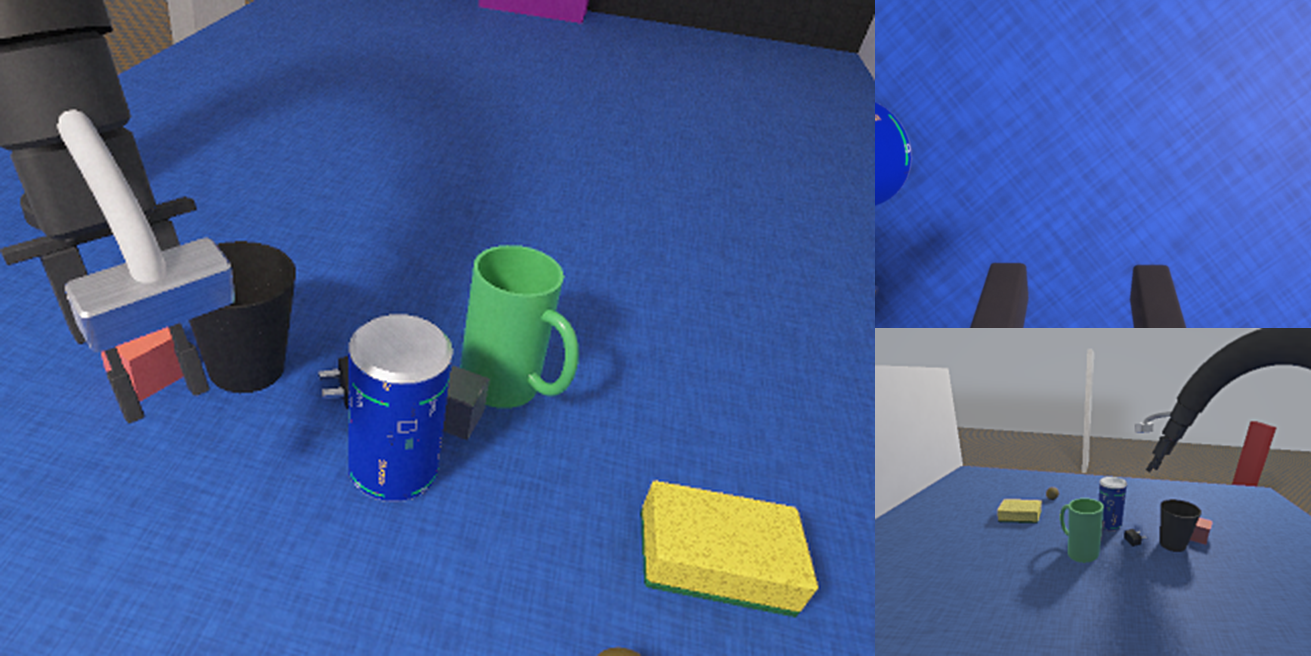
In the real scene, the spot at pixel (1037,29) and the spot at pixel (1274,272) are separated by 20 centimetres, point to point.
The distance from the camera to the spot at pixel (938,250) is 23 centimetres.
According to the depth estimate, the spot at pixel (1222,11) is 20 centimetres from the camera.
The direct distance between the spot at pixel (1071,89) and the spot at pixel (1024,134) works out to 4 centimetres.
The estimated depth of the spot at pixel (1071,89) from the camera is 21 centimetres.
